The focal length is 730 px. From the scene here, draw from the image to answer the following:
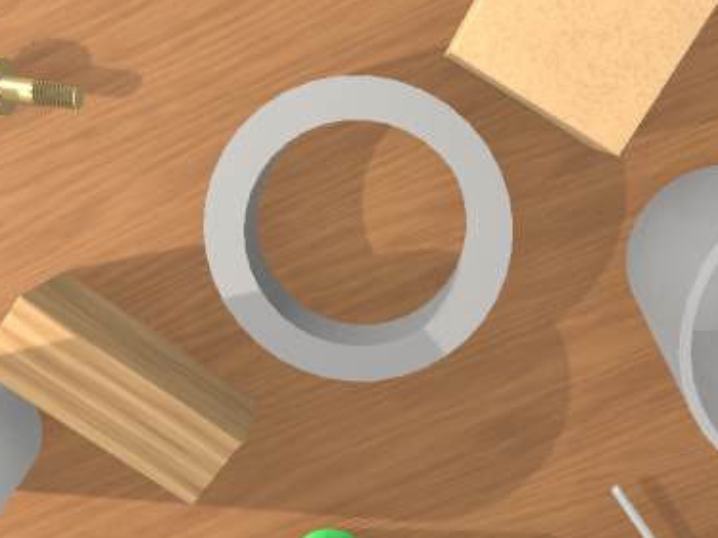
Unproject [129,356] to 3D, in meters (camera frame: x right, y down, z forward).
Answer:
(-0.078, 0.030, 0.254)

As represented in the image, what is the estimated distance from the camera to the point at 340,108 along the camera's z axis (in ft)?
0.771

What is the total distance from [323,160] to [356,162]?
0.012 m

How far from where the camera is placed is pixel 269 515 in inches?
11.75

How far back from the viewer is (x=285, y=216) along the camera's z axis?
0.268 m

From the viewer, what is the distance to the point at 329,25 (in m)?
0.253

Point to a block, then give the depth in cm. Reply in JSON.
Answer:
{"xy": [119, 385], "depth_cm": 24.8}

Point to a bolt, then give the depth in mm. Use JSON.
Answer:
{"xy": [10, 89], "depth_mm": 250}

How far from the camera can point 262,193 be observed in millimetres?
267

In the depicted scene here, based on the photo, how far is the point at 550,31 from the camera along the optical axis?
0.696 ft

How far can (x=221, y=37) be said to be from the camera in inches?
10.05

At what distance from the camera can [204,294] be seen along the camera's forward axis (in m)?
0.277

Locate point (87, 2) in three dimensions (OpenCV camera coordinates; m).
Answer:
(-0.089, -0.087, 0.255)
